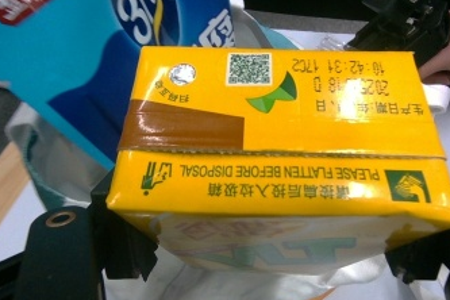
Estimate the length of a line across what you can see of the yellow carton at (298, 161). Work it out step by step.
Real size ≈ 7.3 cm
Endpoints: (117, 157), (444, 165)
Apparent size = sqrt((444 - 117)^2 + (165 - 157)^2) = 327 px
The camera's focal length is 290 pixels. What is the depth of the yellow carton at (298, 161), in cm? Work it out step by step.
Depth = focal length * real size / apparent size = 290 * 7.3 / 327 = 6.5 cm
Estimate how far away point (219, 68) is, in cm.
7.7
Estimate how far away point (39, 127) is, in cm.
14.5
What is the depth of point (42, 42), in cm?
11.0
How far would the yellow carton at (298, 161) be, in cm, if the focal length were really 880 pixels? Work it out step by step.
Depth = focal length * real size / apparent size = 880 * 7.3 / 327 = 19.6 cm
